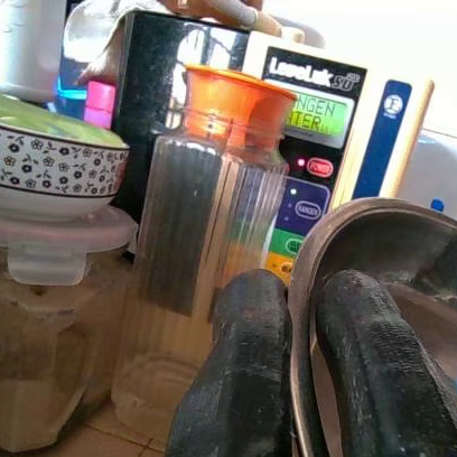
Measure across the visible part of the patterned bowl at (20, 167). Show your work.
True size ≈ 4.5 cm
Endpoints: (11, 214), (29, 129)
Apparent size = √((29 − 11)² + (214 − 129)²) = 87 px
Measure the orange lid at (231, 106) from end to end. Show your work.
True size ≈ 5.9 cm
Endpoints: (189, 96), (283, 120)
Apparent size = √((283 − 189)² + (120 − 96)²) = 97 px
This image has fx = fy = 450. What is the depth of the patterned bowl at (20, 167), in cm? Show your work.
Distance from the camera = focal length × true size / apparent size = 450 × 4.5 / 87 = 23.3 cm
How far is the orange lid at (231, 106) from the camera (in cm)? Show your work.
Distance from the camera = focal length × true size / apparent size = 450 × 5.9 / 97 = 27.4 cm
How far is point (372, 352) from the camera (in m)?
0.07
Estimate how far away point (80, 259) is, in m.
0.25
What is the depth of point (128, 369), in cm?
31.4
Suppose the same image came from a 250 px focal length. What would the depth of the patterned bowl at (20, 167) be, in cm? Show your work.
Distance from the camera = focal length × true size / apparent size = 250 × 4.5 / 87 = 12.9 cm
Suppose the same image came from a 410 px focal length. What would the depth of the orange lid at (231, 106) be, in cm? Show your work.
Distance from the camera = focal length × true size / apparent size = 410 × 5.9 / 97 = 24.9 cm
